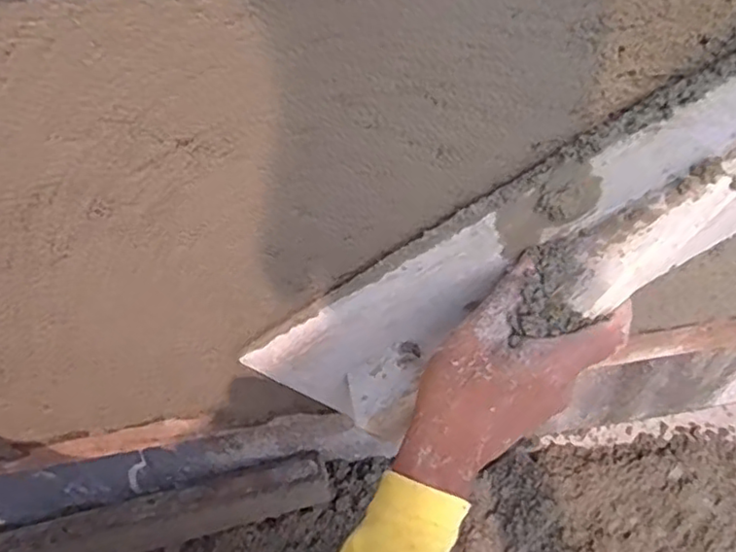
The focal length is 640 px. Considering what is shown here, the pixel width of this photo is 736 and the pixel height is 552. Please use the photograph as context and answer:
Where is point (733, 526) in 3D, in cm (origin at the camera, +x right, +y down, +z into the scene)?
(38.5, 26.4, 65.2)

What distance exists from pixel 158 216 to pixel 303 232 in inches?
3.12

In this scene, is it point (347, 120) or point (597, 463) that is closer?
point (347, 120)

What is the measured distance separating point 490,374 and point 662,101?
171mm

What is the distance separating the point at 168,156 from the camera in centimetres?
32.4

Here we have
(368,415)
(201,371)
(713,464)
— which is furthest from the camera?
(713,464)

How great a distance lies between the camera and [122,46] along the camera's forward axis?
0.276m

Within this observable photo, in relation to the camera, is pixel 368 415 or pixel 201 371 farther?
pixel 201 371

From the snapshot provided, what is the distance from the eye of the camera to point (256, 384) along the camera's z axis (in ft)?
1.659

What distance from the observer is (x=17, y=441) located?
524mm

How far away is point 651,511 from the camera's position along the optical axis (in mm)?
667

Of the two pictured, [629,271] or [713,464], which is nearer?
[629,271]

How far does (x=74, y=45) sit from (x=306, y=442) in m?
0.504

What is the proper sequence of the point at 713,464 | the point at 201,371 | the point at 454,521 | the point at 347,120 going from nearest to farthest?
the point at 347,120
the point at 454,521
the point at 201,371
the point at 713,464

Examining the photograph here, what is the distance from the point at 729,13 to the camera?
298 mm

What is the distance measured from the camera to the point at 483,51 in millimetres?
296

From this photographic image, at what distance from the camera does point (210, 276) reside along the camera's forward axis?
1.303ft

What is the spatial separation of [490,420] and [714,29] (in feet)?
0.763

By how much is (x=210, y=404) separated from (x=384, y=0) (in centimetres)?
35.7

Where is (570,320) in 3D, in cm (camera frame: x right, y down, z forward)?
(11.9, 2.6, 36.8)

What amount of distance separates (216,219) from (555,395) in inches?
8.54

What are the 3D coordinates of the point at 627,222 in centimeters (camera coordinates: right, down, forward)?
(15.4, -3.2, 37.1)

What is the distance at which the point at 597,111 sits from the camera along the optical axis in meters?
0.334
